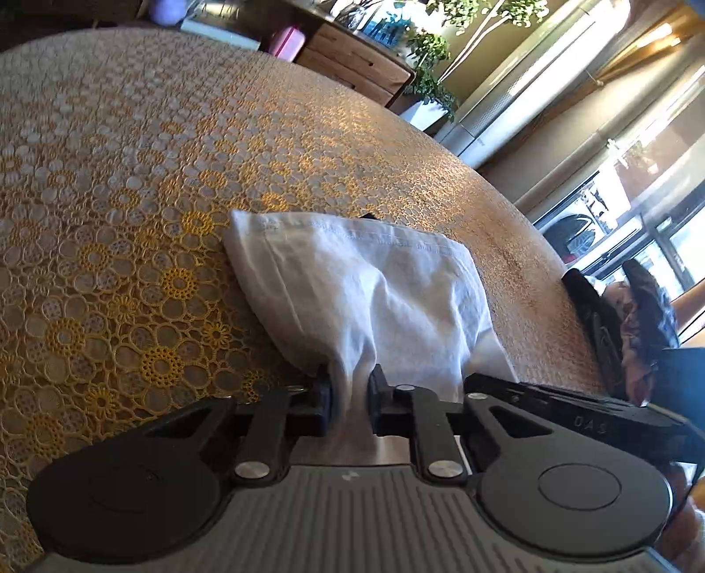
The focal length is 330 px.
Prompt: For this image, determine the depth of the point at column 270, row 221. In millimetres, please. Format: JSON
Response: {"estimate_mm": 152}

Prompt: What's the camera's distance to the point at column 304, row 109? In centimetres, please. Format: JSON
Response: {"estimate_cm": 31.3}

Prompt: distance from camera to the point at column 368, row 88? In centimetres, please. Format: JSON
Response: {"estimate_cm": 132.5}

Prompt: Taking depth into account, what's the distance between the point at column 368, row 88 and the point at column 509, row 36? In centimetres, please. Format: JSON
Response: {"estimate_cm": 86.3}

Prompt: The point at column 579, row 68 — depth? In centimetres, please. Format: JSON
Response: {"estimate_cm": 110.6}

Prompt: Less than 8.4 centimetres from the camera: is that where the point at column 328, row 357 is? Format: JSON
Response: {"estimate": false}

